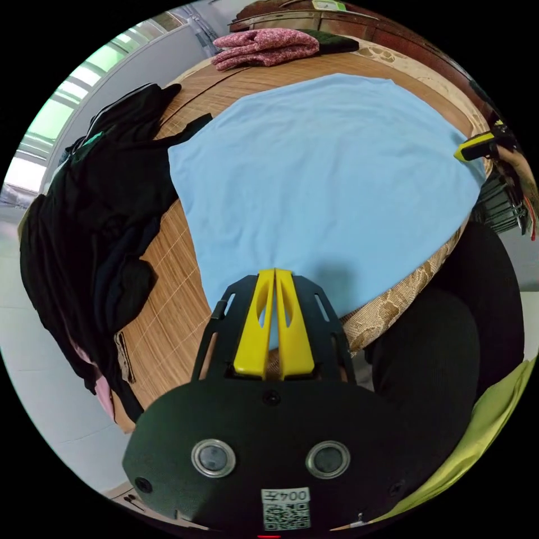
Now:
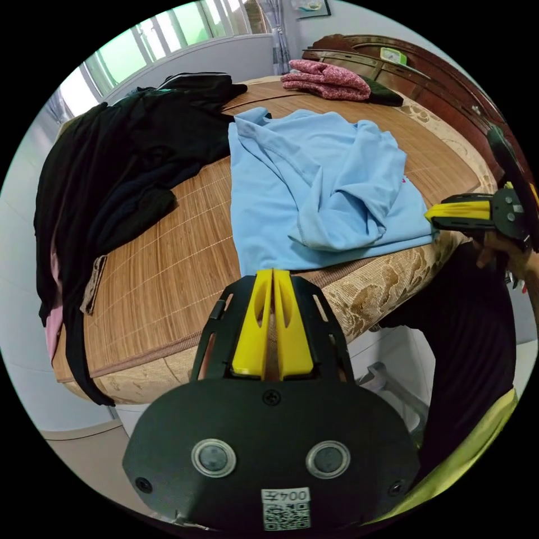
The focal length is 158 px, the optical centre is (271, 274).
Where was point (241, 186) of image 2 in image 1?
[205, 246]
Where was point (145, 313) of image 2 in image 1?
[179, 382]
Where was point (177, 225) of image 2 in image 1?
[166, 300]
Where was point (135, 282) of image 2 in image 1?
[158, 357]
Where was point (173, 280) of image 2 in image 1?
[188, 355]
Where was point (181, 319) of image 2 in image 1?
hidden
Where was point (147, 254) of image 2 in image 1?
[156, 332]
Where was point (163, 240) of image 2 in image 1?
[162, 317]
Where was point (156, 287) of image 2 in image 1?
[178, 361]
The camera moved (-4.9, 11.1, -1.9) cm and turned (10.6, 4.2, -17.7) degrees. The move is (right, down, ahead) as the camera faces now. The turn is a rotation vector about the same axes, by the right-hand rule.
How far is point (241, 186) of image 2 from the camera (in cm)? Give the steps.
Match in image 1: (205, 246)
Lens distortion: too large to triangulate
Depth ≈ 22.8 cm
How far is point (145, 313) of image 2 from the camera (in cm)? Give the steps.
Match in image 1: (179, 382)
Lens distortion: too large to triangulate
Depth ≈ 19.0 cm
